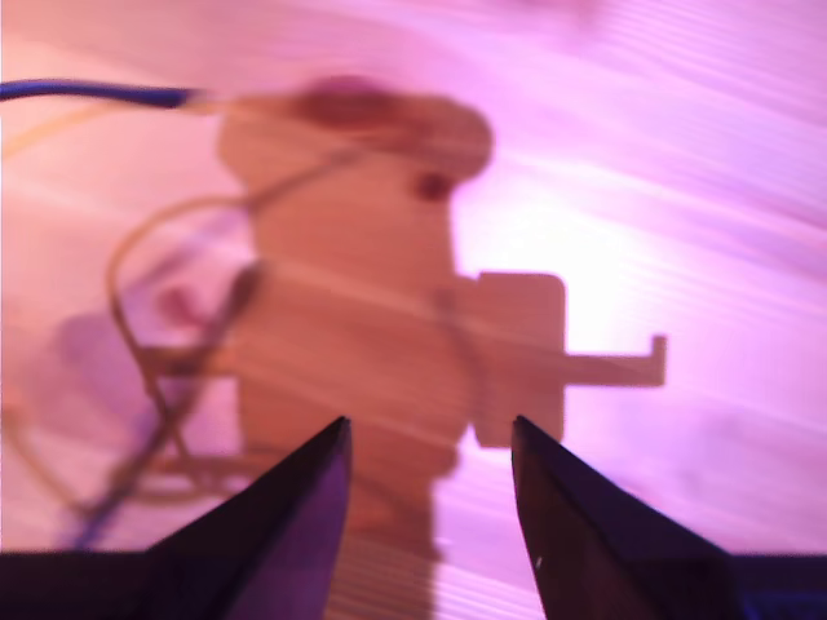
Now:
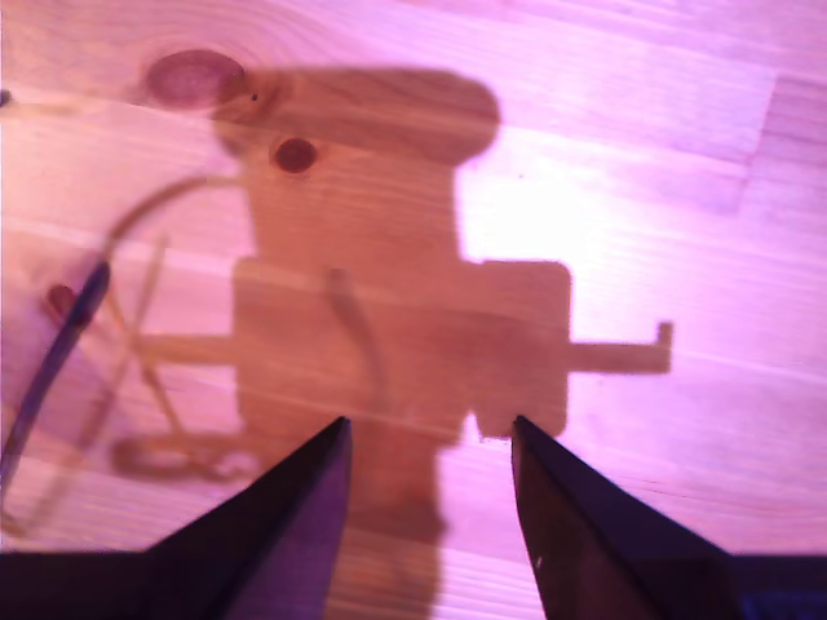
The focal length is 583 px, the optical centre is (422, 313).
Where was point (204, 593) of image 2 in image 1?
on the gripper
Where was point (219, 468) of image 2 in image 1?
hidden
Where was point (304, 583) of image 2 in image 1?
on the gripper
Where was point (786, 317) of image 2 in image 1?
out of view
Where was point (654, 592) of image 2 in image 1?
on the gripper
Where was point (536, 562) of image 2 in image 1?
on the gripper
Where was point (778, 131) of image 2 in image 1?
out of view
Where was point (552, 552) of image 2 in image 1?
on the gripper
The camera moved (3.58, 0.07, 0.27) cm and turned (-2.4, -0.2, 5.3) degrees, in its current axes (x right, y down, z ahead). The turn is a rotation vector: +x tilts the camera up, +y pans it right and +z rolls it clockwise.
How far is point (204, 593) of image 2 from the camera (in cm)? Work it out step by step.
Same point in image 1: it moves with the camera, so can't triangulate
Depth: about 6.4 cm
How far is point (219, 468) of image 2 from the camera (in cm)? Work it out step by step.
Same point in image 1: hidden, so can't triangulate
Depth: about 22.6 cm
